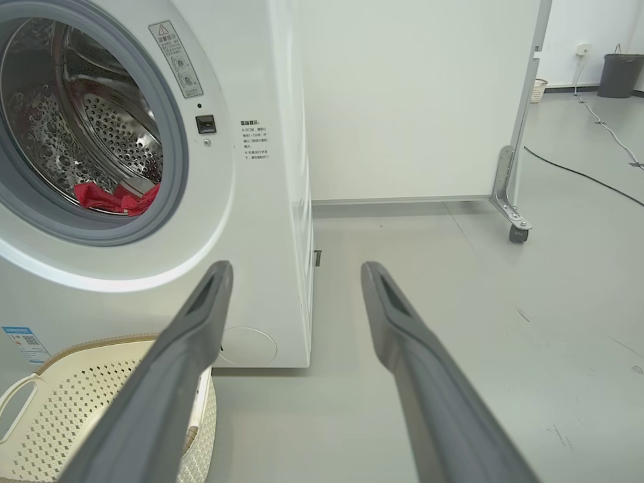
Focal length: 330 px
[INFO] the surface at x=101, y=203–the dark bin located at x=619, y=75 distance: 306.7 centimeters
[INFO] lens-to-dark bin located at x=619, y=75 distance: 229.5 centimeters
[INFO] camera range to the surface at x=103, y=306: 50.0 centimeters
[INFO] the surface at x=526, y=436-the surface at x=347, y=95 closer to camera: the surface at x=526, y=436
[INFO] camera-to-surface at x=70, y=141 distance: 69.1 centimeters
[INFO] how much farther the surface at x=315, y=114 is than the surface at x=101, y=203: 42.2 centimeters
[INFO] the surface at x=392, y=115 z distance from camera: 94.7 centimeters
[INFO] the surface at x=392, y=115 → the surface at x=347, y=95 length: 13.7 centimeters
